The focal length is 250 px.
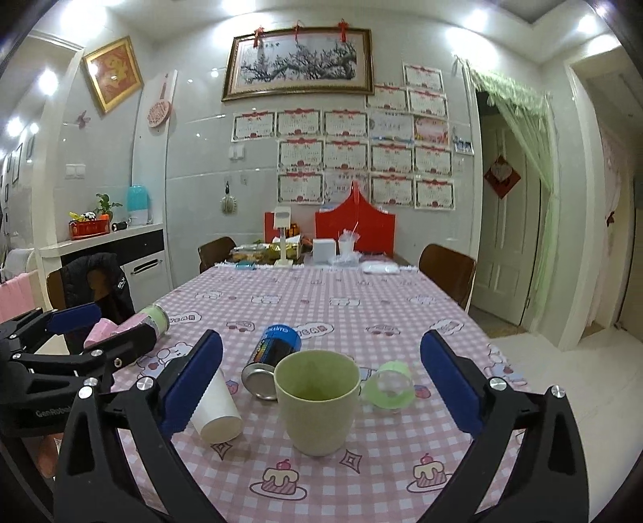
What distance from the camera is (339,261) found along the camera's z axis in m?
1.00

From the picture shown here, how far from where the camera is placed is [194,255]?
1.54m

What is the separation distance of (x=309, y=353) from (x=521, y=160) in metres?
2.44

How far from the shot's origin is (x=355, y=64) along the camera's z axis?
1.19 meters

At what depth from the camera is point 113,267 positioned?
0.86 meters

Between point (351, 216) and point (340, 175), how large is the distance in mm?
321

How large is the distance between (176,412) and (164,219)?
70.71 inches

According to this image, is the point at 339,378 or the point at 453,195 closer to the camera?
the point at 339,378

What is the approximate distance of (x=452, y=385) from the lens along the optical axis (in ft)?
0.26

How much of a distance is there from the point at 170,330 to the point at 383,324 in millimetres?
465

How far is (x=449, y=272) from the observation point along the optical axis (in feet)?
2.94

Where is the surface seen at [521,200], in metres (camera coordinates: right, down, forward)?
(1.796, -0.552, 1.632)

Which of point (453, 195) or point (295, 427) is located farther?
point (453, 195)

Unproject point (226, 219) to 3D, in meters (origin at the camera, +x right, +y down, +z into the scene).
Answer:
(-0.596, -0.271, 1.480)

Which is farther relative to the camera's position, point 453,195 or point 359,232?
point 453,195

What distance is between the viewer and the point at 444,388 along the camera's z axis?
0.272 feet

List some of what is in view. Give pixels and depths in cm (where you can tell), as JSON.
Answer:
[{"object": "small clear-and-green cup", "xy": [389, 385]}, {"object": "green cup", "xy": [318, 400]}, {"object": "desk", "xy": [362, 306], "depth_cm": 61.0}]

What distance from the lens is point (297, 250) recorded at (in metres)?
1.09
